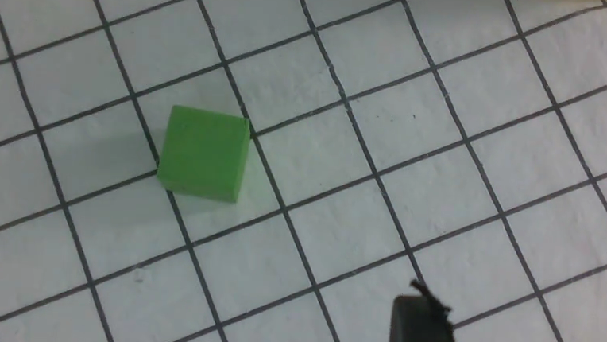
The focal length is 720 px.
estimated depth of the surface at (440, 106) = 35.2 centimeters
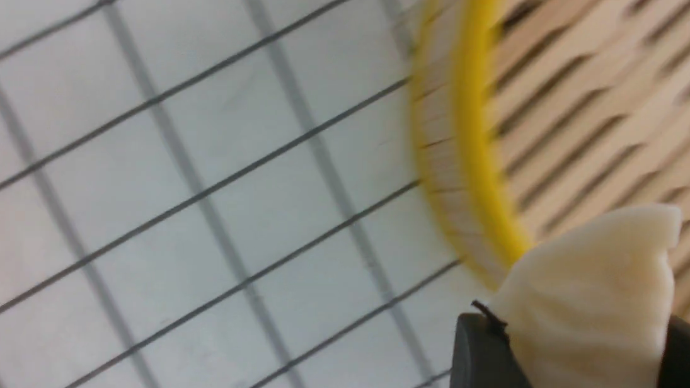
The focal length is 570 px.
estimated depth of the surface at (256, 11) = 22.0 centimeters
